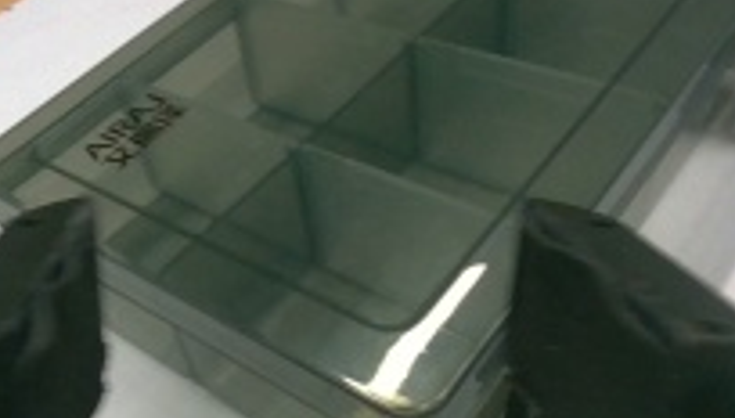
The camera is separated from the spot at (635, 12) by 22.1 cm.
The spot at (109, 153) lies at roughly 18.6 cm from the camera.
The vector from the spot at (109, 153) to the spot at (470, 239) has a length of 8.9 cm.
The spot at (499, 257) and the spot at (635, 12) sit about 10.4 cm from each other.
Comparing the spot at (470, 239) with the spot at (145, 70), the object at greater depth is the spot at (145, 70).
